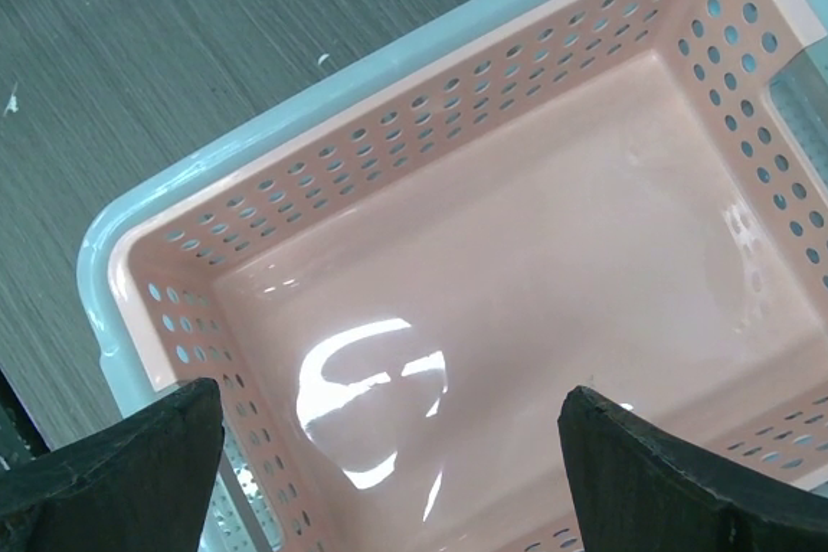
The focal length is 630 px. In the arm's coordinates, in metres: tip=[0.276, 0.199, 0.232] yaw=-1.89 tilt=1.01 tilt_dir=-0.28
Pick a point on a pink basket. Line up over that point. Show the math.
Pink basket: at (555, 224)
Spot straight below the gripper: (416, 405)
Gap right in the image ≈ 0.074 m
Gap up in the image ≈ 0.095 m
Image right, in the arm's axes = (cos(yaw), sin(yaw)) = (cos(-1.89), sin(-1.89)) = (-0.314, -0.949)
Image up, in the arm's axes = (-sin(yaw), cos(yaw)) = (0.949, -0.314)
Move = gap right × image right + gap up × image up = 0.074 × (-0.314, -0.949) + 0.095 × (0.949, -0.314) = (0.067, -0.100) m
Target = tip + move = (0.276, 0.199) + (0.067, -0.100) = (0.343, 0.099) m
Length of the move = √(0.067² + (-0.100)²) = 0.120 m
Lined up already (within 0.02 m)? 0.120 ≥ 0.02, so no
